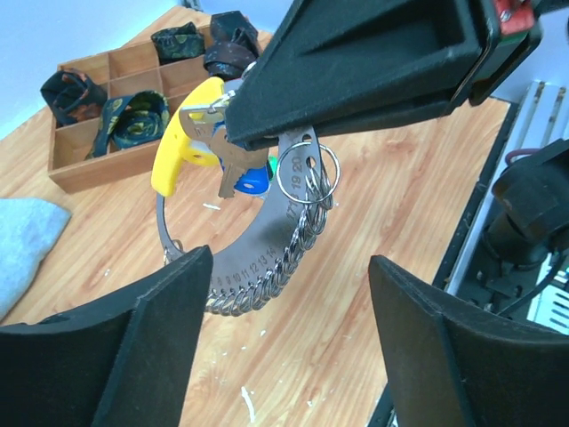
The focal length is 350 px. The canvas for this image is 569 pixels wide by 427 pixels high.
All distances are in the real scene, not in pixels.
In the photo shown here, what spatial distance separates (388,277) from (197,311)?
71mm

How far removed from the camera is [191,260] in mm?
127

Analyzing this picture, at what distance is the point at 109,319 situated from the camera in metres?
0.073

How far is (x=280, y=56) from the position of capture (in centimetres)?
11.7

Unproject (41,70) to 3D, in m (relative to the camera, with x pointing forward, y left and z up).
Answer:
(0.603, 0.438, 0.257)

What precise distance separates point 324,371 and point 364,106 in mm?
317

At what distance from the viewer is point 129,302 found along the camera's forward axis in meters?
0.088

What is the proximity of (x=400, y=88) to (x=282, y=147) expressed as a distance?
1.73 inches

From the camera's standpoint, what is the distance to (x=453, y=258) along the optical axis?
0.411 meters

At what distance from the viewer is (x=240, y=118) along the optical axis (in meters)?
0.119

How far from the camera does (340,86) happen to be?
0.110 m

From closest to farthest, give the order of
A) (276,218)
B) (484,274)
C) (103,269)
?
(276,218)
(484,274)
(103,269)

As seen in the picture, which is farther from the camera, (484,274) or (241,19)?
(241,19)

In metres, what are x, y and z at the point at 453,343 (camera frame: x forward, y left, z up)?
(0.072, -0.034, -0.027)

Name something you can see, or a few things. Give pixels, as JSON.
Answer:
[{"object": "keyring", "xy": [268, 261]}]

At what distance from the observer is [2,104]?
1.882ft

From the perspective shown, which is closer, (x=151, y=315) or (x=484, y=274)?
(x=151, y=315)

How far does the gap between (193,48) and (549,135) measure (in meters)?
0.563
